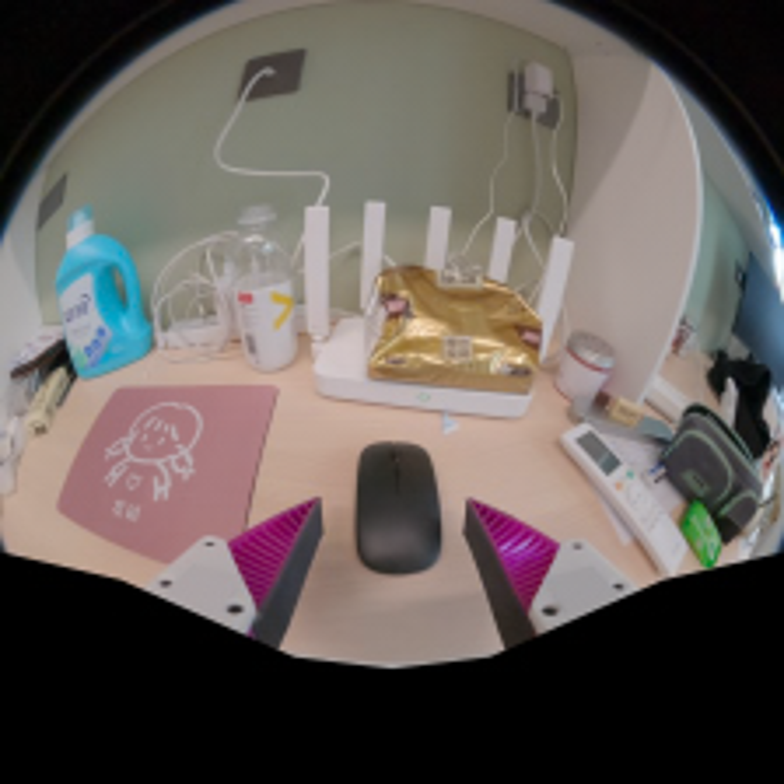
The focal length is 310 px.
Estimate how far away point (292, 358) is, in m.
0.343
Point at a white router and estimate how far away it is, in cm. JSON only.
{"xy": [341, 358], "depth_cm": 30.8}
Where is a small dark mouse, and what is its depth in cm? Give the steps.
Location: (397, 509)
Edge pixels: (358, 507), (439, 507)
Size in pixels = 439 - 358 = 81 px
Physical size ≈ 5.2 cm
Distance = focal length × physical size / size in pixels = 310 × 5.2 / 81 = 19.9 cm
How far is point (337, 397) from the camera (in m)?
0.298
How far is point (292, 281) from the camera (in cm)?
29.8
